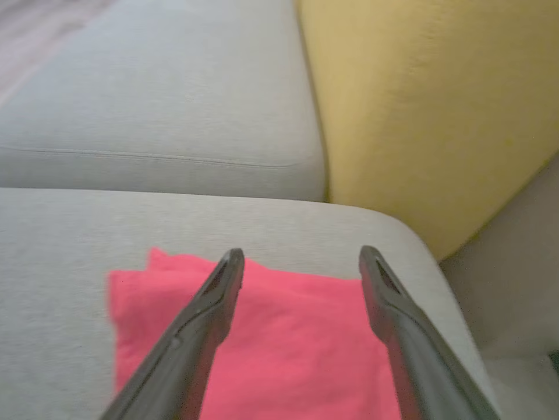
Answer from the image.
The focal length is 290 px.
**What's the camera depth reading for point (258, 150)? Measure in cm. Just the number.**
46.9

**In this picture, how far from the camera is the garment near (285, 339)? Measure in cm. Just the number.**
18.7

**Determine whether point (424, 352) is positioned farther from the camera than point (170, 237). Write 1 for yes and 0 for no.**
0

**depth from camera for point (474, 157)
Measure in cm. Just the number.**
38.1

